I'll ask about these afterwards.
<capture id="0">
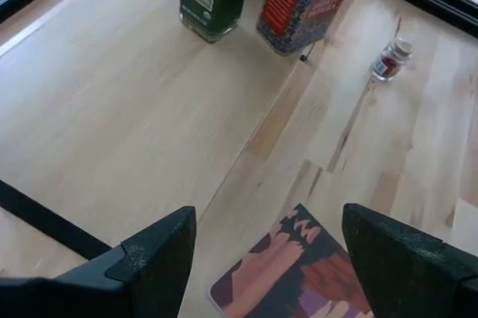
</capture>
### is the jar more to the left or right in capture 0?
right

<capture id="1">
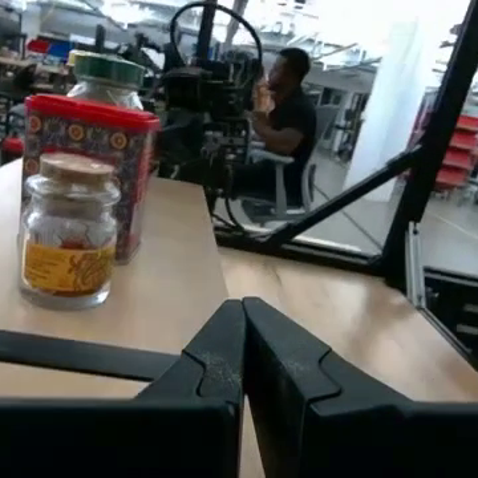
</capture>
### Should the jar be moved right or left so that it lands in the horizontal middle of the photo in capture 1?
right

